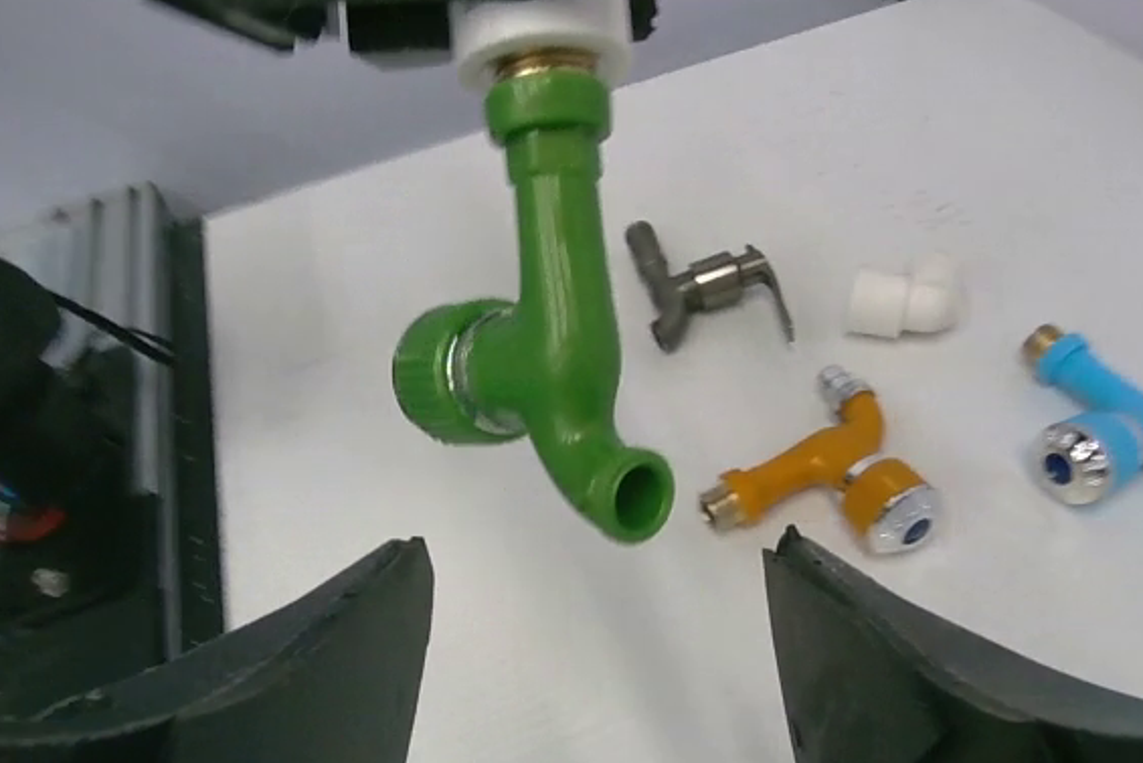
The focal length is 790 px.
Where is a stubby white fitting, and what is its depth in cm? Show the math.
Position in the image: (492, 31)
Edge pixels: (452, 33), (630, 27)
Apparent size = √((630 - 452)² + (33 - 27)²) = 178 px
True size ≈ 3.5 cm
Depth = focal length · true size / apparent size = 790 · 3.5 / 178 = 15.5 cm
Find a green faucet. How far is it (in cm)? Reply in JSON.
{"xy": [484, 369], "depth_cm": 17.8}
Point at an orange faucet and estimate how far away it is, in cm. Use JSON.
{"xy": [889, 504], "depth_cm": 33.6}
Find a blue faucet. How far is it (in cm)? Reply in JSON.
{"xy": [1091, 454], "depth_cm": 34.0}
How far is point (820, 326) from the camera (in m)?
0.454
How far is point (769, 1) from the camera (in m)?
0.724
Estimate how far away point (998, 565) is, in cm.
35.1
